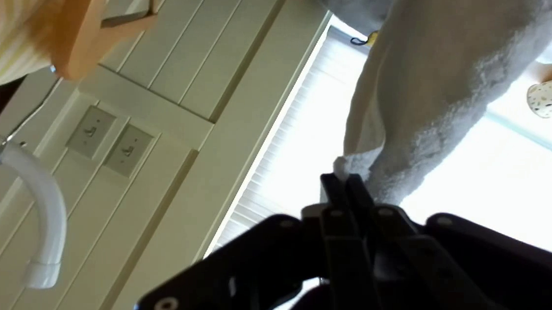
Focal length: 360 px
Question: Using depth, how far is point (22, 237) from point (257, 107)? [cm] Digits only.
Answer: 62.7

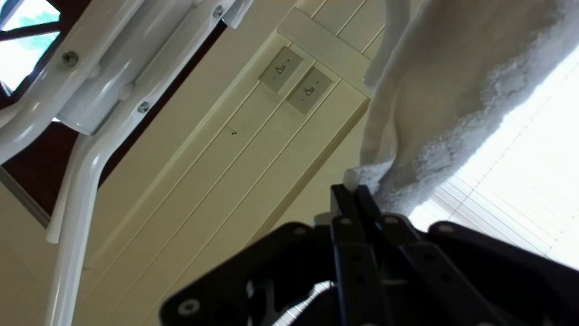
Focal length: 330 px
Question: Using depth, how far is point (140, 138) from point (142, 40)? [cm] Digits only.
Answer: 81.3

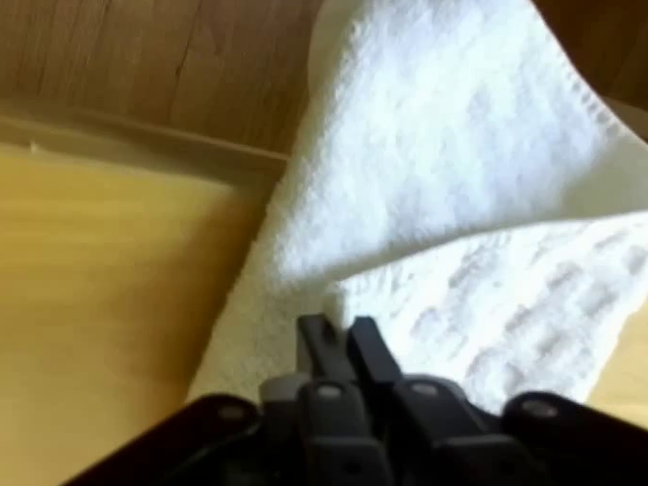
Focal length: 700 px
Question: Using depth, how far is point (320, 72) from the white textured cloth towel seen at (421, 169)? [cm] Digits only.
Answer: 3.7

